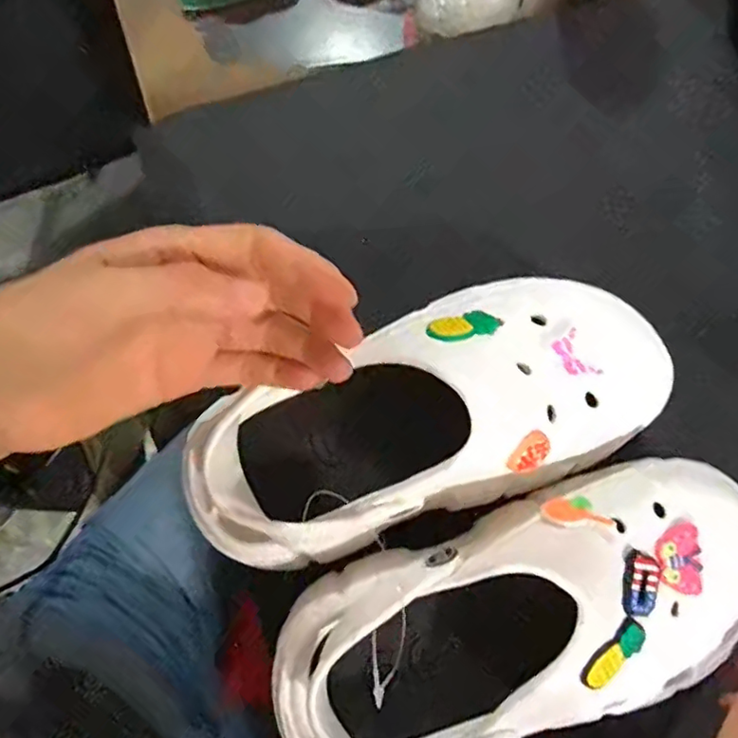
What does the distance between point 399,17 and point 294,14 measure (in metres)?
0.102

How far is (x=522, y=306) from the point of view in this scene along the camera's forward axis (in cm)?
29.5

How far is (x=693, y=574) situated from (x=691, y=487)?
39 millimetres

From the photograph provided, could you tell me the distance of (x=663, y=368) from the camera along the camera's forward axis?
11.94 inches

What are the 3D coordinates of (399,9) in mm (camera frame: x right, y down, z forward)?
(30, -346, 574)

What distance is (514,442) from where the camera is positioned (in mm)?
249

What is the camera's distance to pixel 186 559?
48.7 cm

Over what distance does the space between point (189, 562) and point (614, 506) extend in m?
0.360

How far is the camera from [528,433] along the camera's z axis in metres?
0.251

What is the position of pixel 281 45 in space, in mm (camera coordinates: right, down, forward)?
(-86, -319, 585)

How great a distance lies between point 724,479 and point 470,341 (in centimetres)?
13.9

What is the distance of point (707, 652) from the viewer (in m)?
0.265

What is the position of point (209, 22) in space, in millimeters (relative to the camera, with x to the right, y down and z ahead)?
(-152, -330, 567)

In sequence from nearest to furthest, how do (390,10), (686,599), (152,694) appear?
(686,599), (152,694), (390,10)

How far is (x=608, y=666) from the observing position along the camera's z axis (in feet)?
0.795

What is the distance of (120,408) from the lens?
0.235 m

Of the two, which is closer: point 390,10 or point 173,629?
point 173,629

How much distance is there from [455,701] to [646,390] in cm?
17.3

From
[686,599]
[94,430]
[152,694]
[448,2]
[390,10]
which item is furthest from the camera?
[390,10]

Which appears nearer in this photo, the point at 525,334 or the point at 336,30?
the point at 525,334

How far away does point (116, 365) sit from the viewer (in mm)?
226

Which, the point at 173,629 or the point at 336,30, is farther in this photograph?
the point at 336,30

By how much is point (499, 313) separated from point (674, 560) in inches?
5.35
